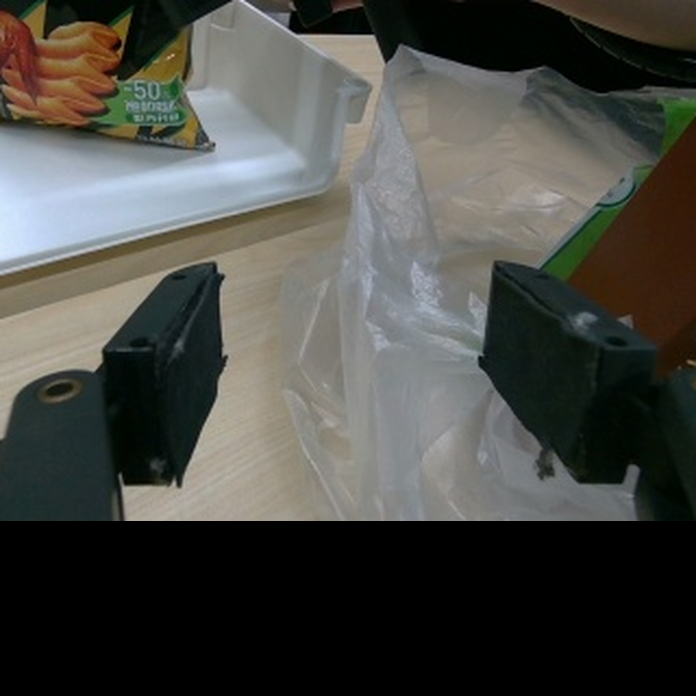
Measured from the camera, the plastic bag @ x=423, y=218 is 18.0 centimeters away.
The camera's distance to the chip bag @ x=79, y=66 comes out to 27.5 centimeters.
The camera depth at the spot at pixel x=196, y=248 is 26.8 centimeters.
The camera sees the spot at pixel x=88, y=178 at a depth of 28.6 centimeters.
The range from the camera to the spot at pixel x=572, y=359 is 7.7 centimeters.
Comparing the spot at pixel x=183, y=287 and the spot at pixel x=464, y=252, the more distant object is the spot at pixel x=464, y=252.
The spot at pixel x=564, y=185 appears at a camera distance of 31.6 centimeters.
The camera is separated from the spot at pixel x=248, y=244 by 28.5 centimeters.
